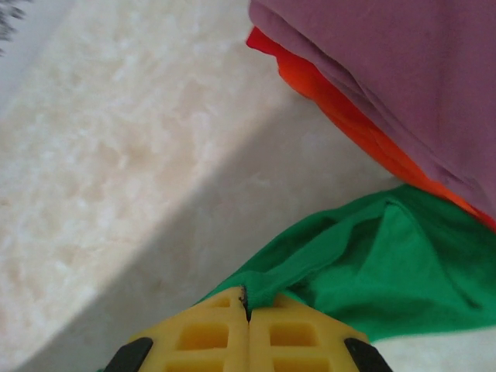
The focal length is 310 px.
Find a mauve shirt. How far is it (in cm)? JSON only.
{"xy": [403, 77], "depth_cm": 12.7}
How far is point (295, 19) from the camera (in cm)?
14.9
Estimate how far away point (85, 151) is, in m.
0.35
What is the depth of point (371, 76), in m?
0.13
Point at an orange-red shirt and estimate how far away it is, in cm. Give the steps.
Position in the image: (364, 133)
Edge pixels: (251, 32), (445, 199)
Size in pixels = sqrt((445 - 251)**2 + (199 - 32)**2) = 256 px
Actual size ~ 16.1 cm
Depth = focal length * actual size / size in pixels = 310 * 16.1 / 256 = 19.5 cm
